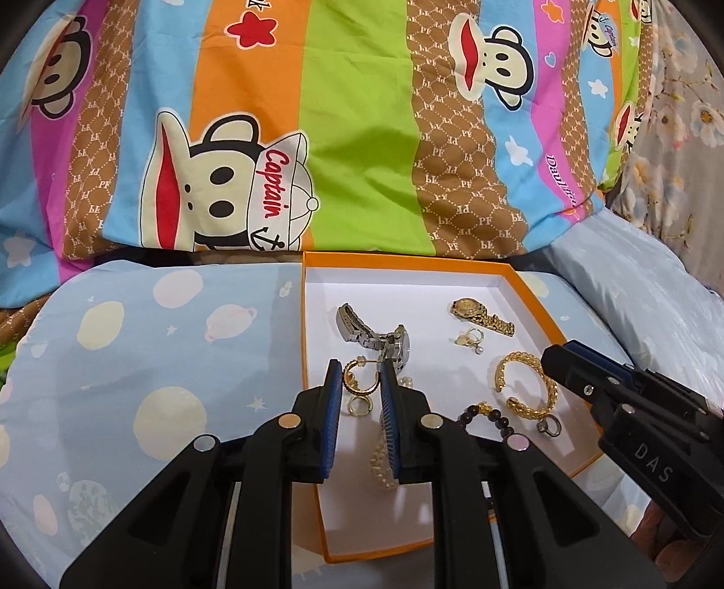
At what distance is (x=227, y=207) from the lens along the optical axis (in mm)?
261

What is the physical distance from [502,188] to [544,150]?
7.77 inches

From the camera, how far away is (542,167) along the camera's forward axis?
0.406 m

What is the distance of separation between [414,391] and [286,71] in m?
0.353

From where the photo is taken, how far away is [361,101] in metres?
0.285

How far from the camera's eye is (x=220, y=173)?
0.251 metres

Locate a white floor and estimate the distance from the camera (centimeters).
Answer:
(503,307), 25.5 centimeters

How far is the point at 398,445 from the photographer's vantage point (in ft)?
0.238

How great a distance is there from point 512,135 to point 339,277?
39.8cm

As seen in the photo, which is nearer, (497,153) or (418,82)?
(418,82)

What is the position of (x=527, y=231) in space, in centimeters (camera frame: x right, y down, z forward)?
(22.2, -8.4, 32.7)

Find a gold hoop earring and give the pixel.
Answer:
[353, 385]

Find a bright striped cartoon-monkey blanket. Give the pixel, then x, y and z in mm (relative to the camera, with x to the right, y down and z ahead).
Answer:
(360, 132), at (-1, -188, 293)

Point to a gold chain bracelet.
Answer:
(528, 385)

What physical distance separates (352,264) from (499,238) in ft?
0.718

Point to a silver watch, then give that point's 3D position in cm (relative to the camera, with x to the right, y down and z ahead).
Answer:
(374, 335), at (0.9, 2.8, 19.6)

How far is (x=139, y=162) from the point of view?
0.226m

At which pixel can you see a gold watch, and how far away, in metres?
[482, 314], 0.231 metres

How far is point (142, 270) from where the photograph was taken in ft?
0.688

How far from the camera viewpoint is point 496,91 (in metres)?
0.348

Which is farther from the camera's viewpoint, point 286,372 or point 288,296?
point 288,296

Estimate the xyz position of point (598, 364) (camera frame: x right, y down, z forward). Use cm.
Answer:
(13.0, 3.9, 11.2)
